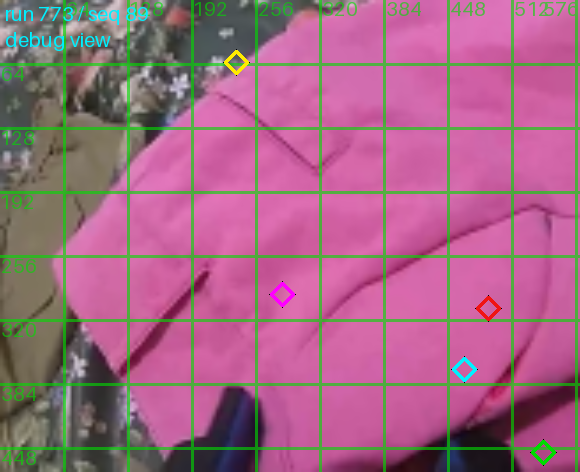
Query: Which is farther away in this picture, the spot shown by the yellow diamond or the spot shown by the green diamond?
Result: spot shown by the yellow diamond
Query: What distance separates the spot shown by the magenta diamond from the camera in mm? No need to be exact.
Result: 138
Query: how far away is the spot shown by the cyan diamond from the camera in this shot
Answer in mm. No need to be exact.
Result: 93
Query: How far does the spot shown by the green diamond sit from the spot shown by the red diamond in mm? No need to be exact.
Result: 42
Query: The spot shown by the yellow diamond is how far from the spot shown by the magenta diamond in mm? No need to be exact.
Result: 180
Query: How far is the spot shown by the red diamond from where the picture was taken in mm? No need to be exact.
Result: 100
